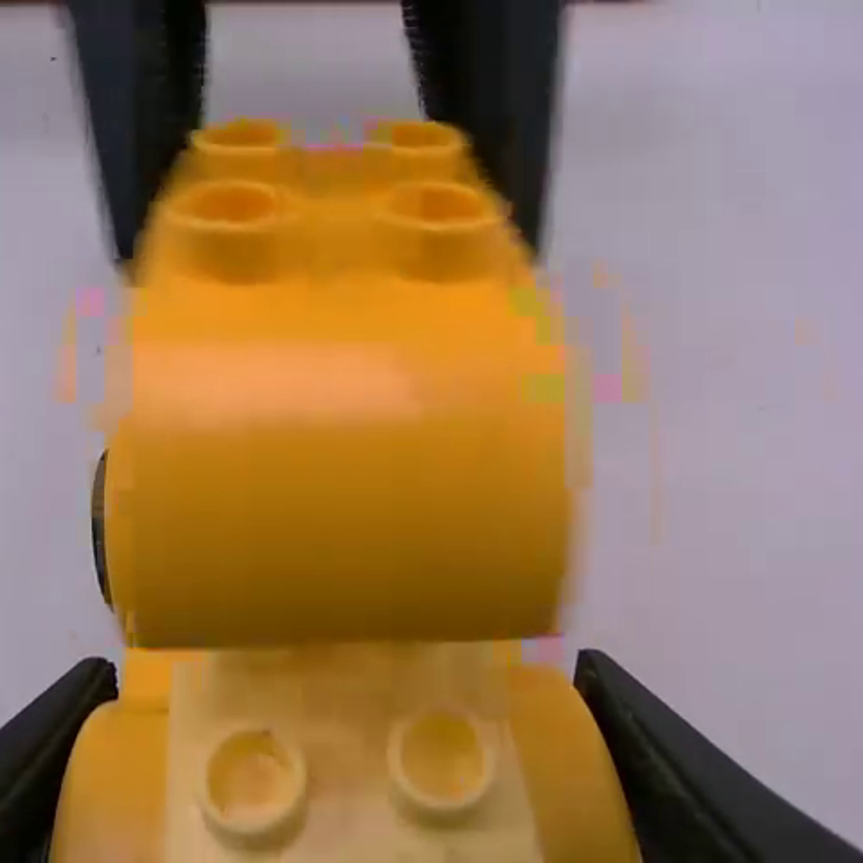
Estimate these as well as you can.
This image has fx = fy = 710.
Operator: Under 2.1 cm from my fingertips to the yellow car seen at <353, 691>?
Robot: no
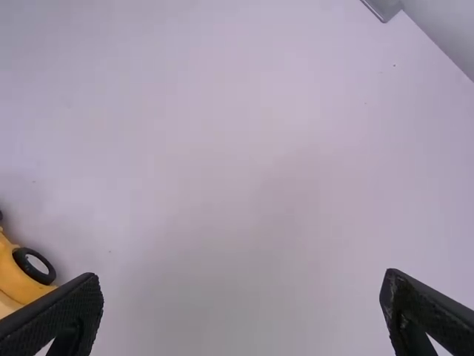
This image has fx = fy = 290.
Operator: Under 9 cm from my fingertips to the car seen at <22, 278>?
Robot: no
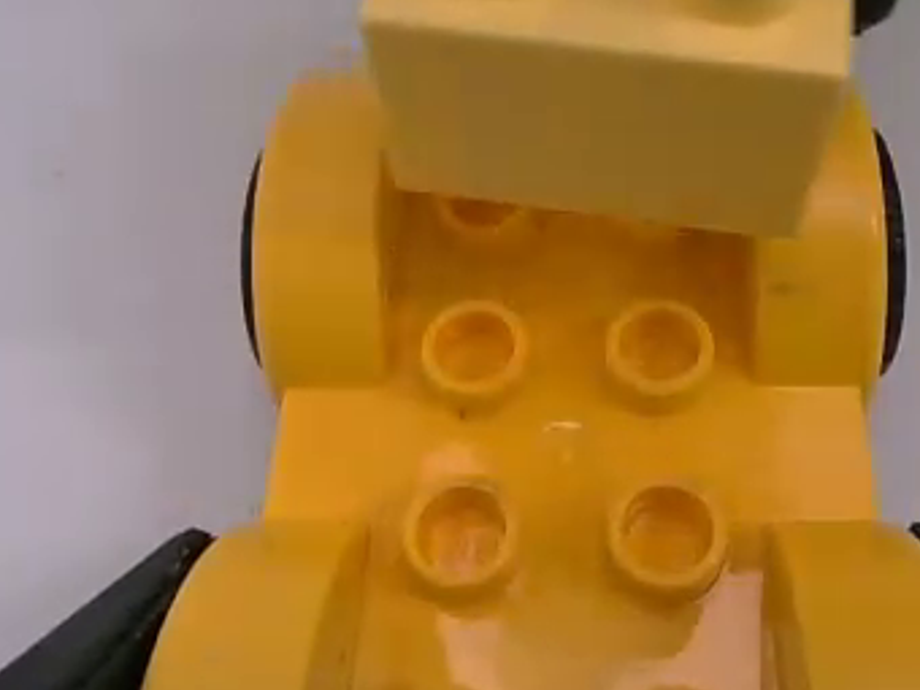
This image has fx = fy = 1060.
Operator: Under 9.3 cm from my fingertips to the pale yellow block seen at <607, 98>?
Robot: yes
